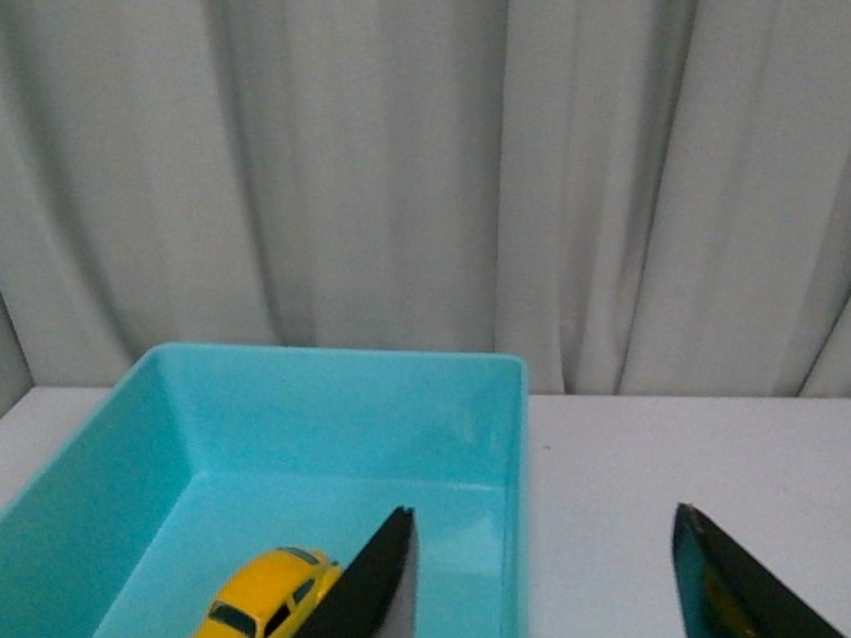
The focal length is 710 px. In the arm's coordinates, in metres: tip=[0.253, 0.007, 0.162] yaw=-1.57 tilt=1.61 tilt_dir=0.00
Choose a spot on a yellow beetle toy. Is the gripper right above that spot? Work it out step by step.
Yellow beetle toy: pixel (249, 631)
Spot straight below the gripper: below the picture
Offset right in the picture: about -0.111 m
Offset up in the picture: about 0.164 m
Picture right, in the arm's axes = (cos(yaw), sin(yaw)) = (cos(-1.57), sin(-1.57)) = (0.001, -1.000)
Picture up, in the arm's axes = (-sin(yaw), cos(yaw)) = (1.000, 0.001)
Move = offset right * picture right + offset up * picture up = -0.111 * (0.001, -1.000) + 0.164 * (1.000, 0.001) = (0.164, 0.111) m
Target = tip + move = (0.253, 0.007) + (0.164, 0.111) = (0.417, 0.118) m
Length of the move = sqrt(0.164^2 + 0.111^2) = 0.198 m
Lined up (within 0.02 m)? 0.198 >= 0.02, so no
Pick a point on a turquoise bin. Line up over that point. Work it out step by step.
Turquoise bin: pixel (488, 461)
Spot straight below the gripper: below the picture
Offset right in the picture: about 0.011 m
Offset up in the picture: about 0.317 m
Picture right, in the arm's axes = (cos(yaw), sin(yaw)) = (cos(-1.57), sin(-1.57)) = (0.001, -1.000)
Picture up, in the arm's axes = (-sin(yaw), cos(yaw)) = (1.000, 0.001)
Move = offset right * picture right + offset up * picture up = 0.011 * (0.001, -1.000) + 0.317 * (1.000, 0.001) = (0.317, -0.011) m
Target = tip + move = (0.253, 0.007) + (0.317, -0.011) = (0.570, -0.004) m
Length of the move = sqrt(0.317^2 + (-0.011)^2) = 0.317 m
Lined up before moving (within 0.02 m)? 0.317 >= 0.02, so no
